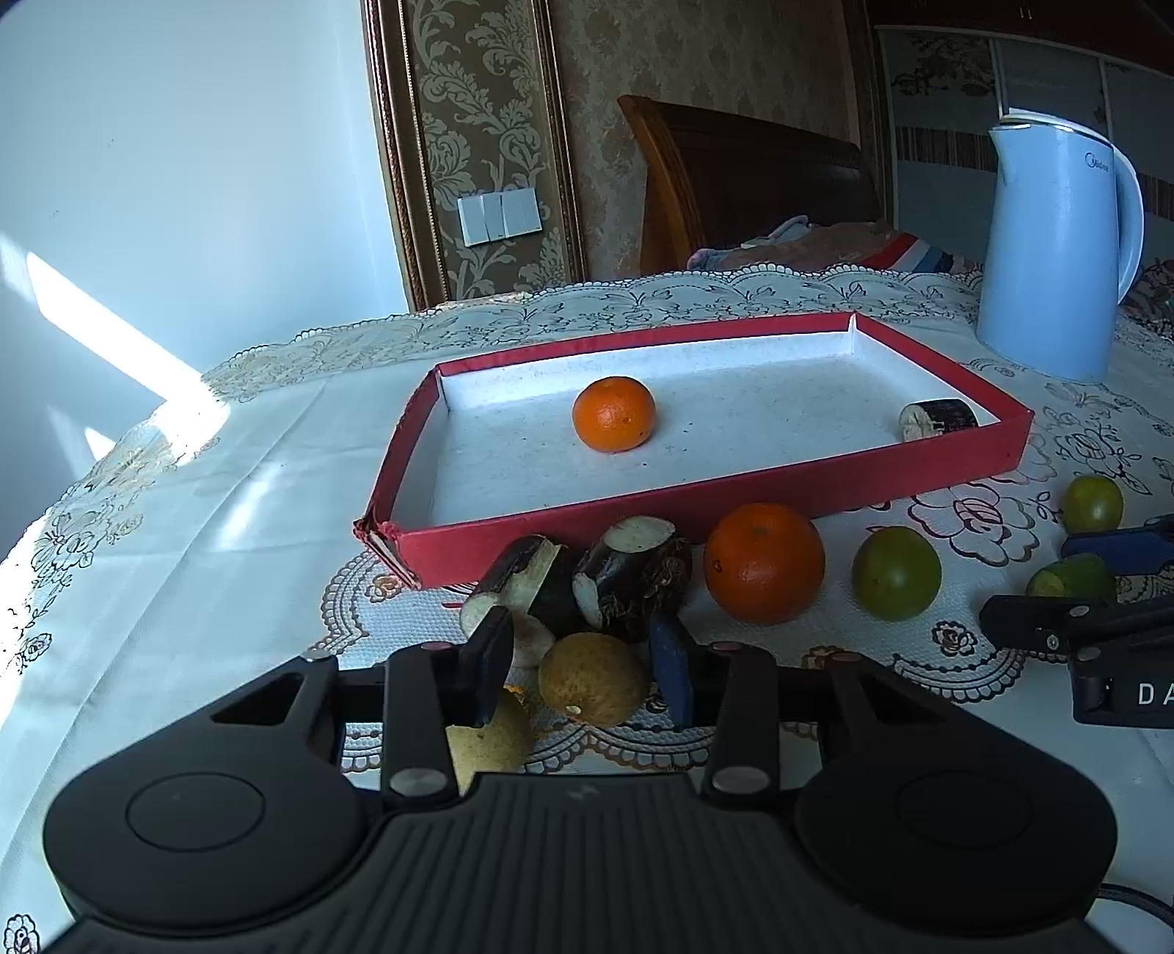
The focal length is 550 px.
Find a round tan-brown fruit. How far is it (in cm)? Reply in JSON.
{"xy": [593, 679], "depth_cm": 13.7}
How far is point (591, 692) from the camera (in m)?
0.14
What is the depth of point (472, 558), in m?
0.20
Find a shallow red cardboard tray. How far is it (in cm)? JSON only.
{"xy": [734, 500], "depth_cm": 20.2}
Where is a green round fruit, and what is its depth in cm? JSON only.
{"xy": [896, 573], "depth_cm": 15.9}
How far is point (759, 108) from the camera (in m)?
1.49
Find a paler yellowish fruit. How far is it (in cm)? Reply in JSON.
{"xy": [489, 742], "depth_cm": 12.6}
